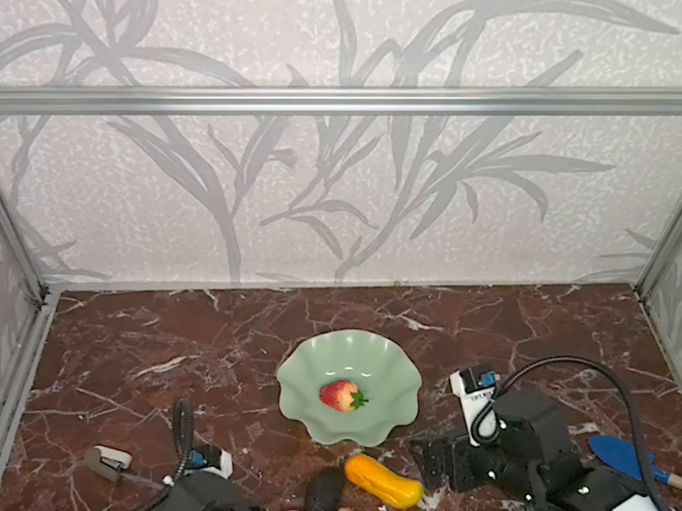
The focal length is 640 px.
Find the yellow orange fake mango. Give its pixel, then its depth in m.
(402, 494), 0.924 m
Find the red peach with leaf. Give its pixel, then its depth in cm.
(344, 397), 103.0 cm
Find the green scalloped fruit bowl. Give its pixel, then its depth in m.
(381, 370), 1.083 m
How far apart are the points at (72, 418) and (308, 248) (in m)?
0.518
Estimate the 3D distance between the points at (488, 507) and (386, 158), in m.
0.583
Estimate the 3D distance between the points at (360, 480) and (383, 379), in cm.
19.6
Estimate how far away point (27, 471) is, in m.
0.991
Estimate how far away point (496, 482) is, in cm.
72.4
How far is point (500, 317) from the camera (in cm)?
120.2
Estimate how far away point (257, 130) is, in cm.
102.8
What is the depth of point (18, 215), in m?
1.134
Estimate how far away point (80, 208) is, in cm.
113.3
